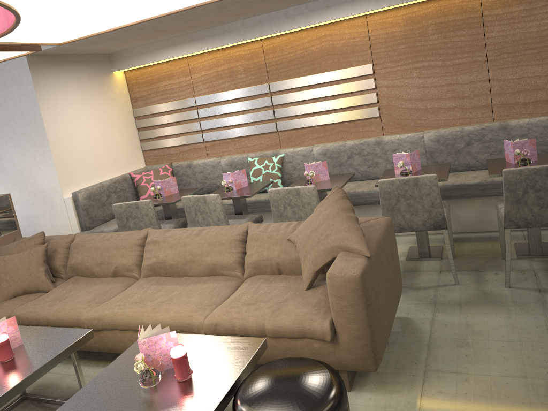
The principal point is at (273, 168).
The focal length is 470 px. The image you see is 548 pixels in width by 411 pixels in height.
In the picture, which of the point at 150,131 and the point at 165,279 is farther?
the point at 150,131

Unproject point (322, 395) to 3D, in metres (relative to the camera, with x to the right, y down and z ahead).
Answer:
(0.17, 0.77, 1.61)

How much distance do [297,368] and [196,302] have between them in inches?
39.5

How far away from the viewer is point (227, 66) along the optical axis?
5002 mm

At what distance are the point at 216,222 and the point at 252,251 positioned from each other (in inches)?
37.0

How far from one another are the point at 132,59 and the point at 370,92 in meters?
2.62

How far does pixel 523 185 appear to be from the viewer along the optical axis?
279cm

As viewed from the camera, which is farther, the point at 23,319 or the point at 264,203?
the point at 264,203

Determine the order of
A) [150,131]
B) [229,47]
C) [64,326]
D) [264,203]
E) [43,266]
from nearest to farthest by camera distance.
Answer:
[64,326], [43,266], [264,203], [229,47], [150,131]

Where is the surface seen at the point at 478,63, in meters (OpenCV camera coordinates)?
(1.77, -0.91, 4.10)

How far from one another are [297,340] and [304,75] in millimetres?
3007

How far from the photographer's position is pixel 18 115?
4536mm

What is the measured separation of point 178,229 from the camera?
3339 mm

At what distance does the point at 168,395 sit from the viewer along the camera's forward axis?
1.80m

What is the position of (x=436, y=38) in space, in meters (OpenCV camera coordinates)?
(1.43, -1.15, 4.18)

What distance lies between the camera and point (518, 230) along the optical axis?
151 inches

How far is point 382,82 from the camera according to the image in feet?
14.5

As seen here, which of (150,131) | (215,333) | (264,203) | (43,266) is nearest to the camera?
(215,333)

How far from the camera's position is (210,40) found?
15.8 ft

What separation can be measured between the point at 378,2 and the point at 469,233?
83.6 inches

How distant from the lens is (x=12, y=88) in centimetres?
449

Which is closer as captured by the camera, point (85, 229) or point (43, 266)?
point (43, 266)

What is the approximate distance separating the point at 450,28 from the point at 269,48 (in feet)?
5.64
